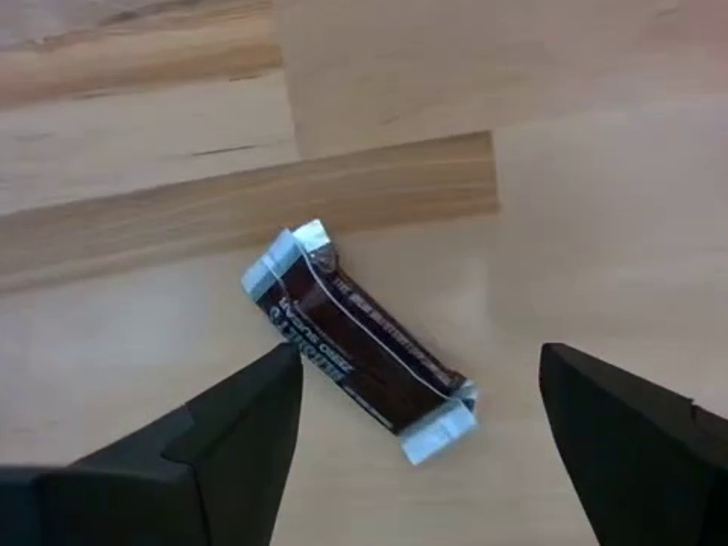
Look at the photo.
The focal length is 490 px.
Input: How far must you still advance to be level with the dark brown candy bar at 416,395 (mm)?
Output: 24
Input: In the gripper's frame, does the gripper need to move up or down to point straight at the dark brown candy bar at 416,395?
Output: down
